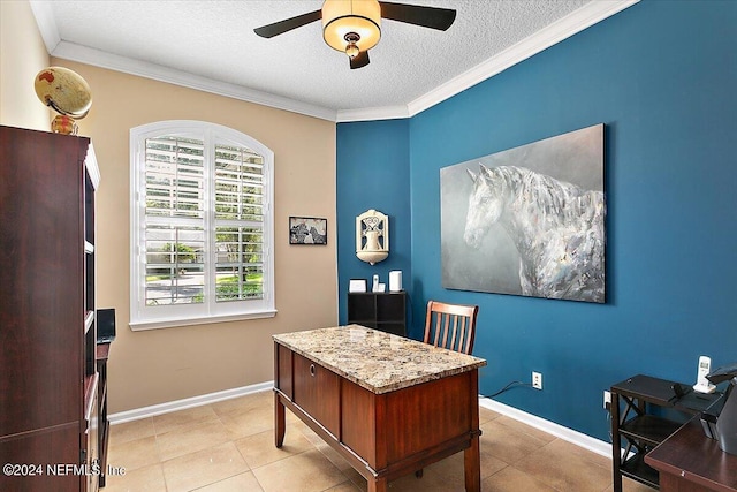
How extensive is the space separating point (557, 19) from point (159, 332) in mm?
3971

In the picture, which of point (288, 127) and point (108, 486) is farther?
point (288, 127)

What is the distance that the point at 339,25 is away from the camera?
5.64ft

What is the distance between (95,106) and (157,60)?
0.62m

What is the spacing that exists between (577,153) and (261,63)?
259 centimetres

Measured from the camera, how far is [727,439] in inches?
51.5

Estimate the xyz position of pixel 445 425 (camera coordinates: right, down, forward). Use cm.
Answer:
(37, 86, 179)

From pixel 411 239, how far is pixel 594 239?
199 cm

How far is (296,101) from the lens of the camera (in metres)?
3.96

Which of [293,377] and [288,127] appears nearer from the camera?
[293,377]

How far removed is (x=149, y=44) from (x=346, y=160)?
208 centimetres

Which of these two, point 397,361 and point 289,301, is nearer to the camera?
point 397,361

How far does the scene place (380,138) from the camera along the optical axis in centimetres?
425

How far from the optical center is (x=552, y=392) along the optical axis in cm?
277

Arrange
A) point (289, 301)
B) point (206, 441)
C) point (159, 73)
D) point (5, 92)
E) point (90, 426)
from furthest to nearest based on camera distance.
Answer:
point (289, 301)
point (159, 73)
point (206, 441)
point (5, 92)
point (90, 426)

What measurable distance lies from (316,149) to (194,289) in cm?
193

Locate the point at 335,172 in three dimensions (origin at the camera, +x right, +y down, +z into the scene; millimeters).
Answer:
(-374, -841, 4258)

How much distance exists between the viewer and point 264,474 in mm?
2277

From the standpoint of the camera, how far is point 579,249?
254cm

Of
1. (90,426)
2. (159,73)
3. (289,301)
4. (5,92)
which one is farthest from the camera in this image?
(289,301)

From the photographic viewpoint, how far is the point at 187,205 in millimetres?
3361

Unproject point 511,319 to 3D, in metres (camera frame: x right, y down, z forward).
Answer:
(1.18, 0.61, 3.07)

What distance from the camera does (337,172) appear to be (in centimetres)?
427
